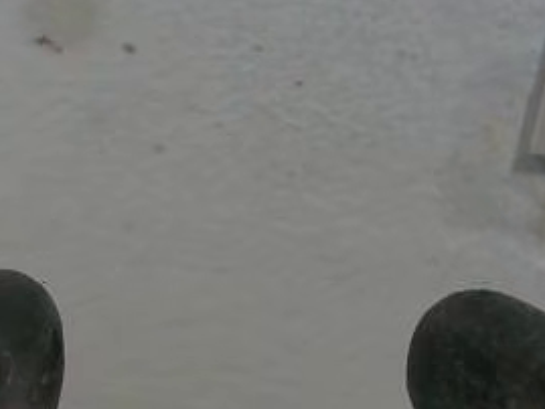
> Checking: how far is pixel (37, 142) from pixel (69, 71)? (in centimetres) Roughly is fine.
roughly 3 centimetres
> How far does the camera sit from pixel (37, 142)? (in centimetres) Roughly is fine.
Pixel (37, 142) sits about 27 centimetres away.
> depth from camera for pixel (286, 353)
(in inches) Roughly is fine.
It's about 11 inches away.
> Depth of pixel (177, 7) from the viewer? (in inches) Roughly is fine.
The camera is 10 inches from pixel (177, 7).
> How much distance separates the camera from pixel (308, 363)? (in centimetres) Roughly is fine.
Approximately 29 centimetres.
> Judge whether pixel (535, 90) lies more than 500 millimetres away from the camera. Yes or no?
no
